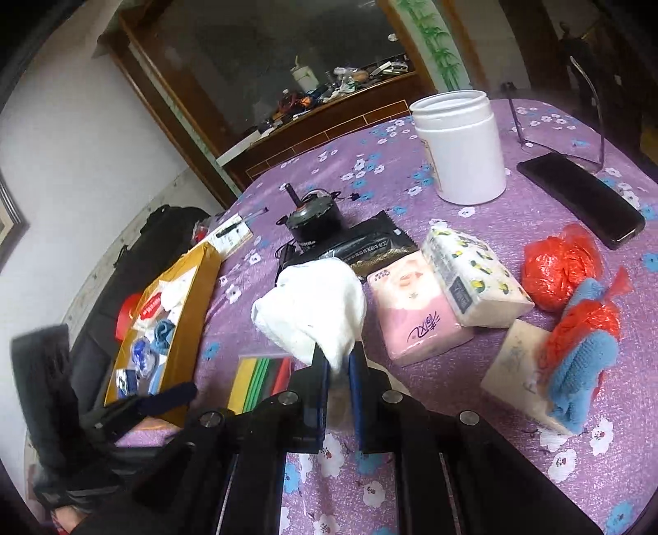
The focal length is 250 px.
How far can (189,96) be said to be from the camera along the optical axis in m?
1.031

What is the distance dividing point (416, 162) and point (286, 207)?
240 millimetres

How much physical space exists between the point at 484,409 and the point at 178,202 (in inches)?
76.65

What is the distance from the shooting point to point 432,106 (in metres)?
0.194

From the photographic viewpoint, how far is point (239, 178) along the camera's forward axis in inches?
55.02

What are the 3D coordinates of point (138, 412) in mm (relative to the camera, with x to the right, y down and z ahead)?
(-160, 104, 138)

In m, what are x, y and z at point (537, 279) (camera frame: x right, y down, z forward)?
(0.120, -0.002, 0.115)

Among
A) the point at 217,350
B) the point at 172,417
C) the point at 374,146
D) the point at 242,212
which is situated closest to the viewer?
the point at 172,417

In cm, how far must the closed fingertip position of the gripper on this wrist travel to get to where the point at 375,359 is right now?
5.2

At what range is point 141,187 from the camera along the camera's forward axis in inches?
48.88

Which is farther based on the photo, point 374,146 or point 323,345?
point 374,146

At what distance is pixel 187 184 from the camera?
1.565 meters

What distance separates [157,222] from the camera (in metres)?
1.221

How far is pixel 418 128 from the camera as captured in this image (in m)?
0.198

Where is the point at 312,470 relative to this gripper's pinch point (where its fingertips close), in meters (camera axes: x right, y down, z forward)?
(-0.016, 0.085, 0.002)

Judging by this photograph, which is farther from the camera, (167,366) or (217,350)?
(217,350)

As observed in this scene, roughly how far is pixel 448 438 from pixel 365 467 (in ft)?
0.283

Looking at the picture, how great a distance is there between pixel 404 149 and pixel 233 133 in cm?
141.8

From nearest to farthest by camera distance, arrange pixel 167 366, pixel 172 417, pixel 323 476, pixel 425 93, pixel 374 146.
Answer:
pixel 323 476 < pixel 172 417 < pixel 167 366 < pixel 374 146 < pixel 425 93

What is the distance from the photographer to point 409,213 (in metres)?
0.261

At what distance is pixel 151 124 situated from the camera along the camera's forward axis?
4.054ft

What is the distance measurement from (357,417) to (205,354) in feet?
0.858

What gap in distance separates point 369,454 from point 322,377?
0.080 m

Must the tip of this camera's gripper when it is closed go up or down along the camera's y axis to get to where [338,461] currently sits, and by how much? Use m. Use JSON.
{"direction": "down", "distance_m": 0.075}

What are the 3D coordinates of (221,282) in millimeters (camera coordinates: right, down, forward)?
(-179, -2, 371)

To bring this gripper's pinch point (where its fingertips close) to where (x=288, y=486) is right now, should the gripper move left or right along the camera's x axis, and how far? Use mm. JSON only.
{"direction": "left", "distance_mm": 33}

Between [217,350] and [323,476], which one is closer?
[323,476]
